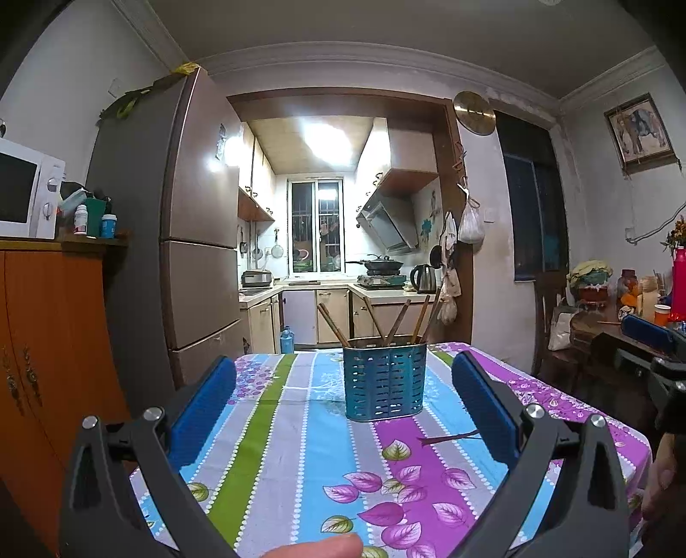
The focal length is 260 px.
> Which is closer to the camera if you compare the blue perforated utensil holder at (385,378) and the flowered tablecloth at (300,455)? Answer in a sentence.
Measured from the camera, the closer of the blue perforated utensil holder at (385,378) and the flowered tablecloth at (300,455) is the flowered tablecloth.
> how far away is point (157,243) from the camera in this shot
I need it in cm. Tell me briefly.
In camera coordinates, point (157,243) has a depth of 67.2 centimeters.
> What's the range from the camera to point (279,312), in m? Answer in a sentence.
Relative to the camera, point (279,312) sits at a depth of 2.792 meters.
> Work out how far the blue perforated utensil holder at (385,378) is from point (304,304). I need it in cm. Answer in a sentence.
As the crow flies, the blue perforated utensil holder at (385,378) to point (304,304) is 270.1 centimeters.
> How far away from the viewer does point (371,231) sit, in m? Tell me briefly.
The camera sees point (371,231) at a depth of 3.466 meters.
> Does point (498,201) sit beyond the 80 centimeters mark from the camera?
Yes
